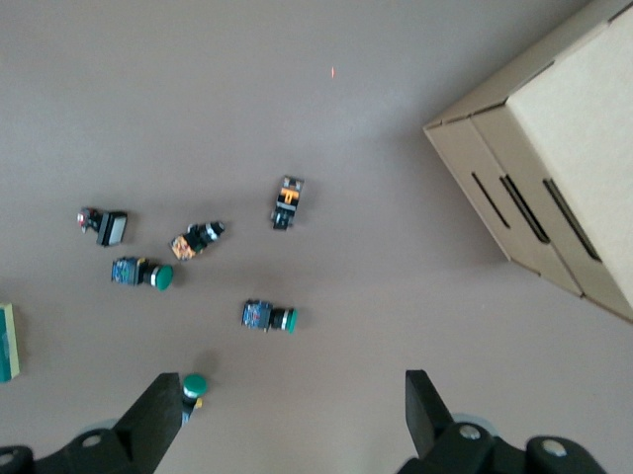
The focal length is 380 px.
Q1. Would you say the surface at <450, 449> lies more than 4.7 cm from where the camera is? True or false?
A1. true

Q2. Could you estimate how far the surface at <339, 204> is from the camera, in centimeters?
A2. 56.0 cm

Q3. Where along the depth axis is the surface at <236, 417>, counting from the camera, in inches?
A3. 24.8 in

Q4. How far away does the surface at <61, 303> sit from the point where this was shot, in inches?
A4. 23.2 in

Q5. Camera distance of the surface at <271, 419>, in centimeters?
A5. 63.1 cm

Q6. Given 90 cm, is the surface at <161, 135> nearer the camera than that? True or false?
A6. true

